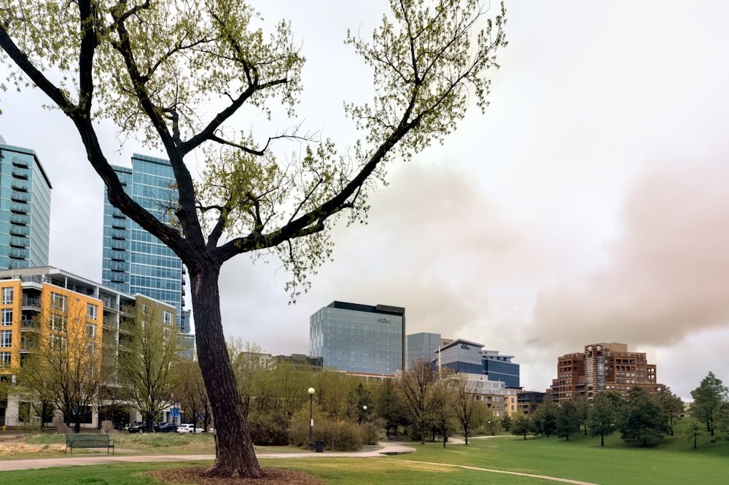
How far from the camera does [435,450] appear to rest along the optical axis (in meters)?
47.4

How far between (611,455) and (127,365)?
45.5m

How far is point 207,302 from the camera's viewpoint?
50.6ft

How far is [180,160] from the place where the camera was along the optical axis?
53.9 feet

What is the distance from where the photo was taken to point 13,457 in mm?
23062

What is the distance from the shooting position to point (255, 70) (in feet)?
54.7

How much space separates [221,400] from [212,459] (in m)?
9.62

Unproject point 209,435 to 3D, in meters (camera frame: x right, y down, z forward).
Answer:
(-11.55, 14.35, 42.59)

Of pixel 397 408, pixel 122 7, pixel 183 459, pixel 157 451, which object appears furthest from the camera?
pixel 397 408

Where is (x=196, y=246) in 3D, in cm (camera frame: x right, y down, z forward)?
(-463, 12, 1573)

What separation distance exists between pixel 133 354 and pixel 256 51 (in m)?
43.0

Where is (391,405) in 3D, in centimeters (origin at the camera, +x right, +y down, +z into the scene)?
(320, 1905, 6694)

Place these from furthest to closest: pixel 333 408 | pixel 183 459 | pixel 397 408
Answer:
1. pixel 397 408
2. pixel 333 408
3. pixel 183 459

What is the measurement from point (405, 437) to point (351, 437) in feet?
99.3

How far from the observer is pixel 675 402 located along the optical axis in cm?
7156

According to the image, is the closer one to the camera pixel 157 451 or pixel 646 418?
pixel 157 451

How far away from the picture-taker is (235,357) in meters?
54.2

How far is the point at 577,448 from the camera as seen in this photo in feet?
216

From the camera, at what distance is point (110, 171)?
1478cm

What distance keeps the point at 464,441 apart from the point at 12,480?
6550 centimetres

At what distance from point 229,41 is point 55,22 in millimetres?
4307

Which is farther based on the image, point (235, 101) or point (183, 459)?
point (183, 459)

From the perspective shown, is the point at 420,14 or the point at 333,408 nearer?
the point at 420,14
